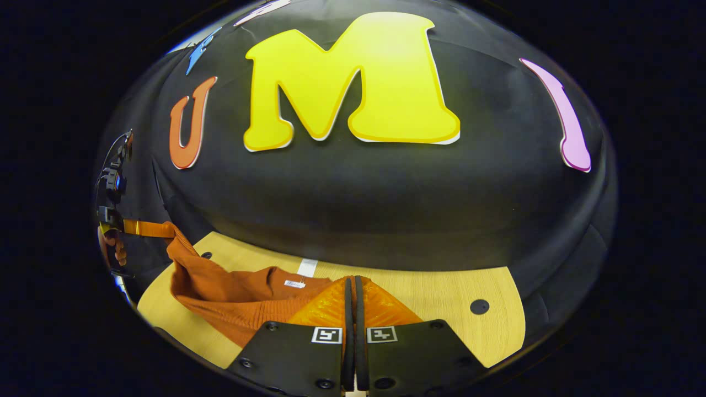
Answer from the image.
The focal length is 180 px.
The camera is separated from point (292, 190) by 29.7 cm.
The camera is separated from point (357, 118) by 21.2 cm.
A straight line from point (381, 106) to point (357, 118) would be 3.8 cm long.
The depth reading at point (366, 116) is 20.8 cm.
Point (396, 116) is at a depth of 19.9 cm.
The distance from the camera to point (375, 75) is 17.5 cm.
